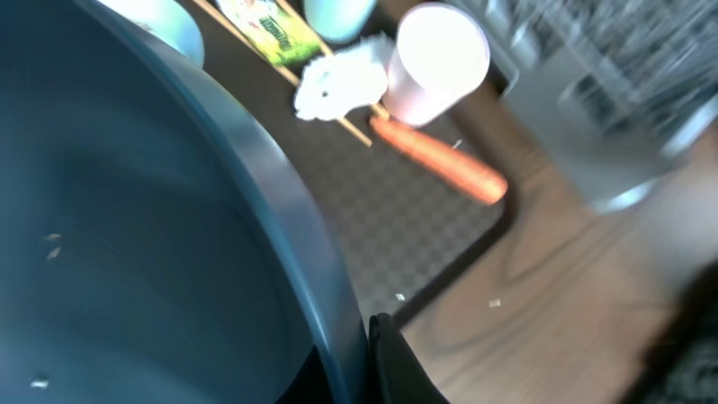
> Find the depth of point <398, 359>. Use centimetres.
6.7
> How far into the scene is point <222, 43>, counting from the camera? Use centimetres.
33.1
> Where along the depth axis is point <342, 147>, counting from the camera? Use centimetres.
33.4
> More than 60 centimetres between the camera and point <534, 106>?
No
